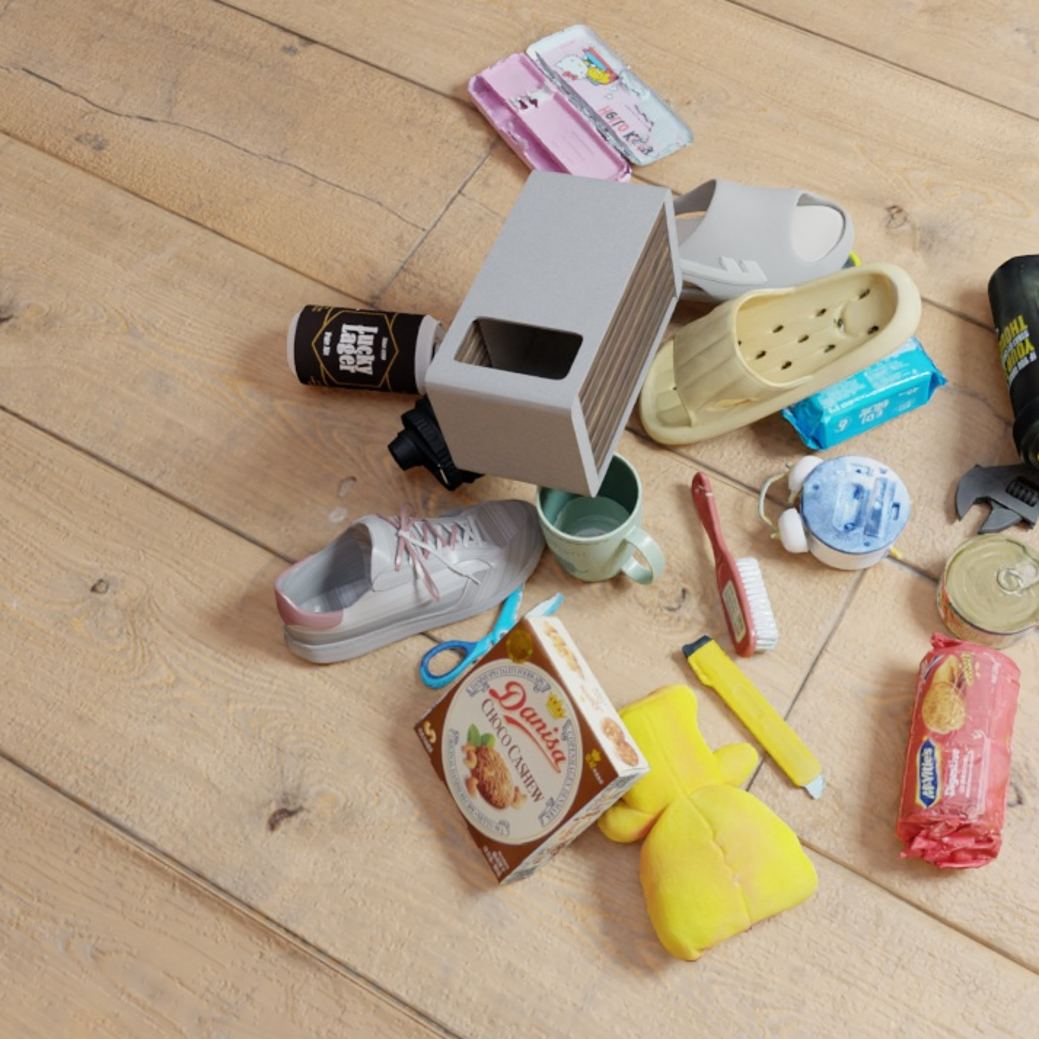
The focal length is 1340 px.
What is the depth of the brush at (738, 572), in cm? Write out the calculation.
Opposite edges: (703, 474), (757, 654)
Actual size parallel to the image plane ≈ 15.6 cm
Size in pixels = √((757 − 703)² + (654 − 474)²) = 188 px
Depth = focal length × actual size / size in pixels = 1340 × 15.6 / 188 = 111.2 cm
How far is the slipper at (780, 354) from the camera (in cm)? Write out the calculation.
Opposite edges: (637, 413), (913, 283)
Actual size parallel to the image plane ≈ 25.3 cm
Size in pixels = √((913 − 637)² + (413 − 283)²) = 305 px
Depth = focal length × actual size / size in pixels = 1340 × 25.3 / 305 = 111.2 cm
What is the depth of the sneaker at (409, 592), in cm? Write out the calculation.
Opposite edges: (279, 614), (539, 524)
Actual size parallel to the image plane ≈ 22.3 cm
Size in pixels = √((539 − 279)² + (614 − 524)²) = 275 px
Depth = focal length × actual size / size in pixels = 1340 × 22.3 / 275 = 108.7 cm
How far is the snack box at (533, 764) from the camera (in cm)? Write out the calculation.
Opposite edges: (474, 663), (580, 833)
Actual size parallel to the image plane ≈ 15.0 cm
Size in pixels = √((580 − 474)² + (833 − 663)²) = 200 px
Depth = focal length × actual size / size in pixels = 1340 × 15.0 / 200 = 100.5 cm
